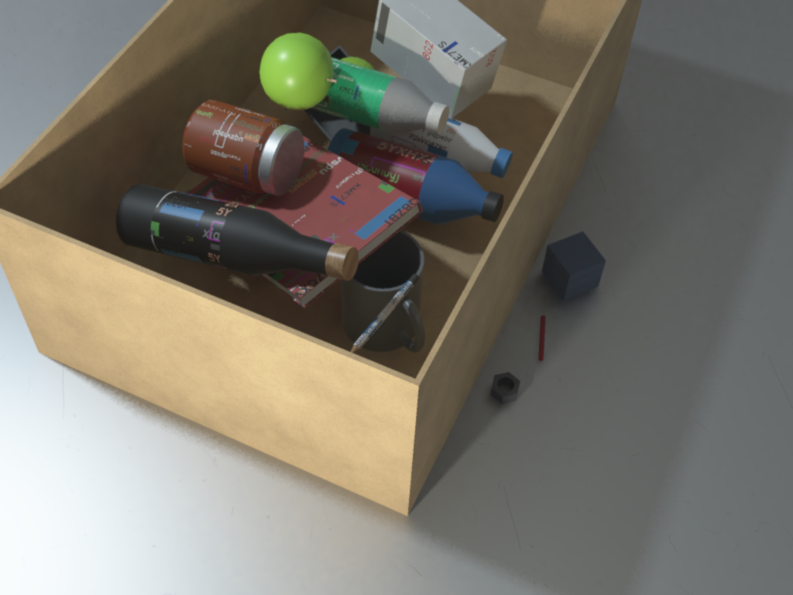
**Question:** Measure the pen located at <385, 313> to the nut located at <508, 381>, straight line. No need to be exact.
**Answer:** Somewhere around 158 mm.

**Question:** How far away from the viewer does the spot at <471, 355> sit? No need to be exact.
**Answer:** Its depth is about 971 mm.

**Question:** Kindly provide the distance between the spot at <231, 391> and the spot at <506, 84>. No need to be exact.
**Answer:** Looks like 573 mm.

